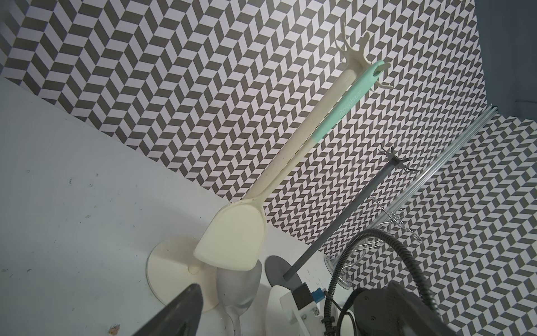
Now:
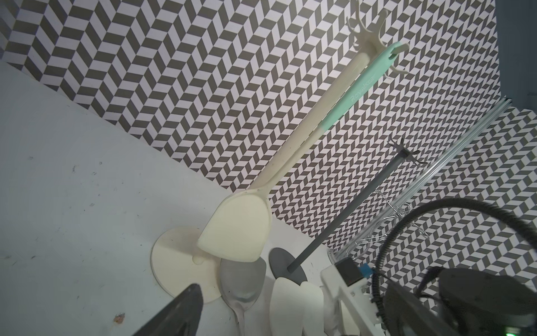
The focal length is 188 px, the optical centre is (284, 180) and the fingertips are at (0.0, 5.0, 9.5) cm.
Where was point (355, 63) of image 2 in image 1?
[343, 79]
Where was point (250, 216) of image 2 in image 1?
[246, 226]
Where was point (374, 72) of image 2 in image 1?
[360, 88]
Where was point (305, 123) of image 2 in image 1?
[298, 133]
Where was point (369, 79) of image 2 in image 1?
[356, 95]
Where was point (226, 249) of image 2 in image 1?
[222, 258]
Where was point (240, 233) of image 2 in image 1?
[235, 242]
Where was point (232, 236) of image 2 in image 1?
[227, 245]
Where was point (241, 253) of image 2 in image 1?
[236, 262]
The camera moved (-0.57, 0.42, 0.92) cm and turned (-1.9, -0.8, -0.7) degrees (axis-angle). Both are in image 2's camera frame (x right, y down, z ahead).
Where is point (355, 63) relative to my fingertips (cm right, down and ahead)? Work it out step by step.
In image 1: (343, 79)
Lens distortion: small
Corrected for the turn = (343, 79) rotated by (1.9, 0.8, 0.7) degrees = (348, 71)
Parallax in y = 71 - 63 = 8 px, too small to triangulate
Estimated depth ~ 21.9 cm
Right of the camera ~ 8.2 cm
Down from the camera ~ -12.7 cm
Offset = (right, down, depth) - fingertips = (8.2, -12.7, 21.9) - (0.0, 5.0, 9.5) = (8.2, -17.7, 12.4) cm
Between the fingers? no
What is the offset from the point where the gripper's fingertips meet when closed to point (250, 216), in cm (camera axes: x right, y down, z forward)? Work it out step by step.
In image 1: (246, 226)
Lens distortion: small
Corrected for the turn = (246, 226) rotated by (1.9, 0.8, 0.7) degrees = (248, 219)
Parallax in y = 219 - 216 = 3 px, too small to triangulate
Estimated depth ~ 26.4 cm
Right of the camera ~ -4.8 cm
Down from the camera ~ 4.8 cm
Offset = (right, down, depth) - fingertips = (-4.8, 4.8, 26.4) - (0.0, 5.0, 9.5) = (-4.8, -0.2, 16.9) cm
Between the fingers? no
